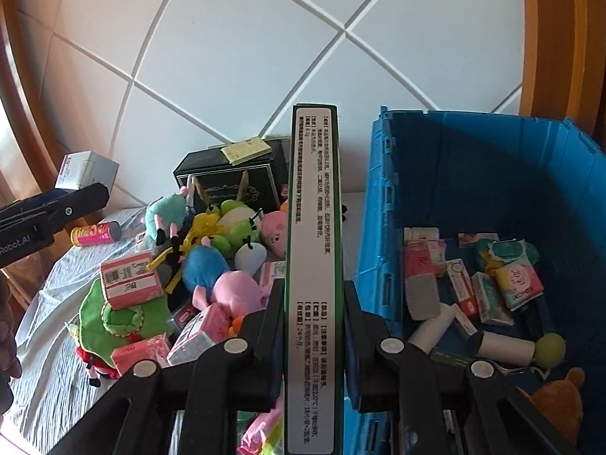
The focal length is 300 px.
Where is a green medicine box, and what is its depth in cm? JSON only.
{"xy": [313, 272], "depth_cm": 10.6}
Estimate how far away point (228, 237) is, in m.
0.63
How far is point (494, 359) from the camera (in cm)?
38.5
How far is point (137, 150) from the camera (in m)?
0.85
